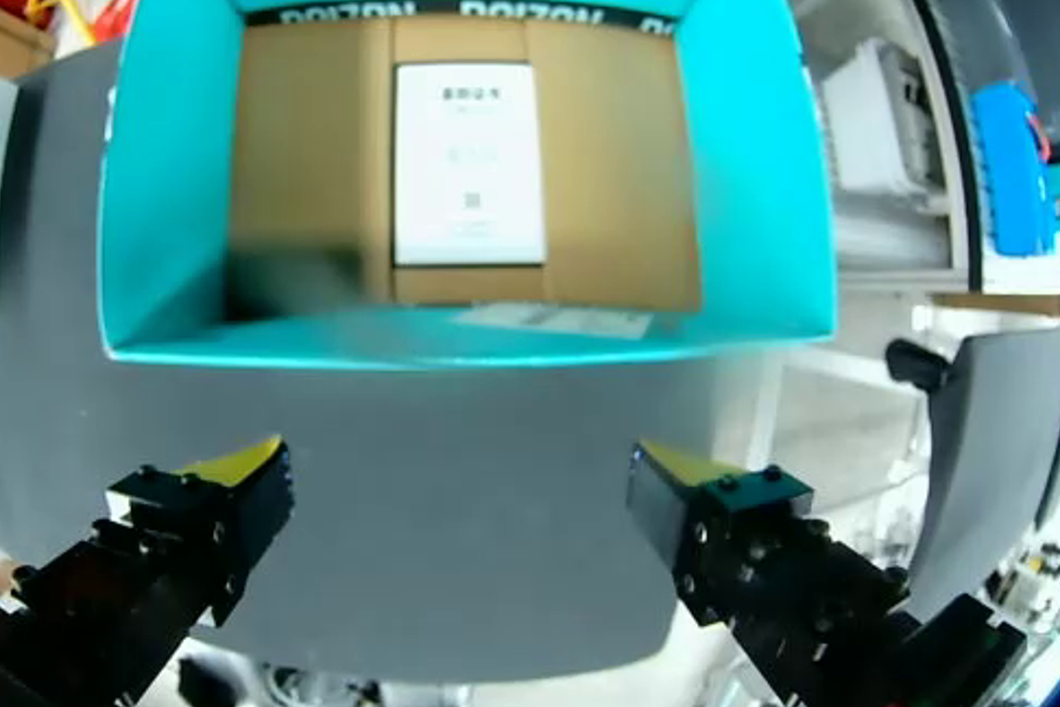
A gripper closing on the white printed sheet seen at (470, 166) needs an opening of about 111 mm.
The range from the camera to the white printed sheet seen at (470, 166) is 345 mm.
